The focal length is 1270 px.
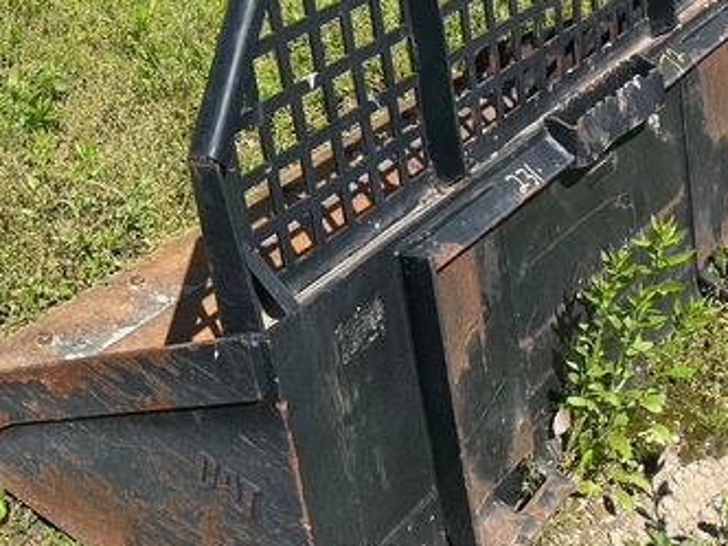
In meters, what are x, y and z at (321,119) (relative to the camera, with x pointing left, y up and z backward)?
(0.14, 0.49, -4.03)

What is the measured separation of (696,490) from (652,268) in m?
0.69

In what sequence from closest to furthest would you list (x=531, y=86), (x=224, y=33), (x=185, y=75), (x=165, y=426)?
(x=224, y=33) → (x=165, y=426) → (x=531, y=86) → (x=185, y=75)

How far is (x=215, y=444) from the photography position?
7.29ft

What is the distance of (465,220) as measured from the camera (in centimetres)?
239

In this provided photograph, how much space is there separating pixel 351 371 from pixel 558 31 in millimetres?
978

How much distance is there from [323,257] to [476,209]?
37 centimetres

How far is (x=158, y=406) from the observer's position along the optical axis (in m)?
2.23

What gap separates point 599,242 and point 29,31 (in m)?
2.57

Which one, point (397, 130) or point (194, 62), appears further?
point (194, 62)

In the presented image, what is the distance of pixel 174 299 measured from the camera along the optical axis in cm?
306

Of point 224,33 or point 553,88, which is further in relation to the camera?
point 553,88

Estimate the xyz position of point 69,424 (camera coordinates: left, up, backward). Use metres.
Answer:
(0.60, -0.31, -2.54)

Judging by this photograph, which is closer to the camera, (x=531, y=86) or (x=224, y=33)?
(x=224, y=33)

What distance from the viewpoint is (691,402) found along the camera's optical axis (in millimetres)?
3316

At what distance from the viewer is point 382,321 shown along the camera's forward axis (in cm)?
227

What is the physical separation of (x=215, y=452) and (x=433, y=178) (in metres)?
0.68

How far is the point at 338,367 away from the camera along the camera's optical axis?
219 centimetres

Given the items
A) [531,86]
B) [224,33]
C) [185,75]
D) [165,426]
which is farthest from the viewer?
[185,75]

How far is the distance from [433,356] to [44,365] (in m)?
0.75

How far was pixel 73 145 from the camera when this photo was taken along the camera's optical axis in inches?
158

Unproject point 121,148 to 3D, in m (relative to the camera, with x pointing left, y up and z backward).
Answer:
(0.78, 0.40, -4.01)

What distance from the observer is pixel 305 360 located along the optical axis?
2.10 metres
